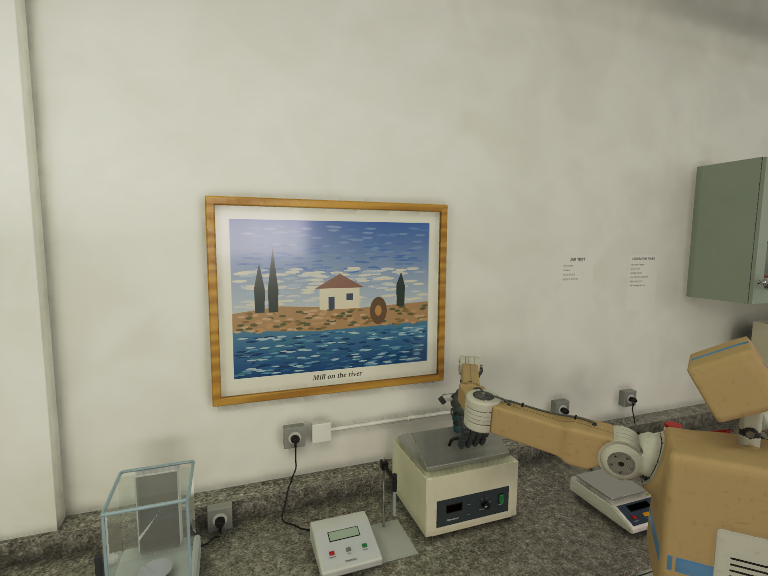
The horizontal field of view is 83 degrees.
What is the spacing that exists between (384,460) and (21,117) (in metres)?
1.58

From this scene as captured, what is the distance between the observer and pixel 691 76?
7.556 feet

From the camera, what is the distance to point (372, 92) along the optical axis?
1.73 m

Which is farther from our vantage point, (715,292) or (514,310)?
(715,292)

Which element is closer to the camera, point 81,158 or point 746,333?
point 81,158

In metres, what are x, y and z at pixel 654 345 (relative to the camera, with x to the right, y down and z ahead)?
(1.512, 0.321, 2.421)

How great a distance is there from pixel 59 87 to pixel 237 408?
123.7cm

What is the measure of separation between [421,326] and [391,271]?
0.28 m

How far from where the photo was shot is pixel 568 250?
7.039 ft

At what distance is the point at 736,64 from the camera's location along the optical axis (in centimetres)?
240.9

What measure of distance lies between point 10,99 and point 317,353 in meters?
1.26

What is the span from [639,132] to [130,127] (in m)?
2.31

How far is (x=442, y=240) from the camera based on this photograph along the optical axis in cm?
187.2

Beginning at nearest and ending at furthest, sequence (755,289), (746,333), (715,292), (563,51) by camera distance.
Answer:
(563,51)
(755,289)
(715,292)
(746,333)

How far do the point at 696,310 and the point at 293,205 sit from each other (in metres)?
2.36

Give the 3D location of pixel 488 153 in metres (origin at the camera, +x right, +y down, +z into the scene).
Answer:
(0.467, -0.601, 1.935)

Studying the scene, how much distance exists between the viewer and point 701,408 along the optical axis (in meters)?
2.53

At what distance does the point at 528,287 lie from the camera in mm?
2086

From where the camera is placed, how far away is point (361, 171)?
174.6 centimetres

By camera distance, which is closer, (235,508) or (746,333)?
(235,508)

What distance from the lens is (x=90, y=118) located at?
1418 millimetres

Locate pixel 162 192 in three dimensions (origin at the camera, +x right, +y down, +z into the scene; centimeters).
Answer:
(-77.3, -33.3, 151.2)

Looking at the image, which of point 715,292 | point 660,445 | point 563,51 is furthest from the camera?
point 715,292
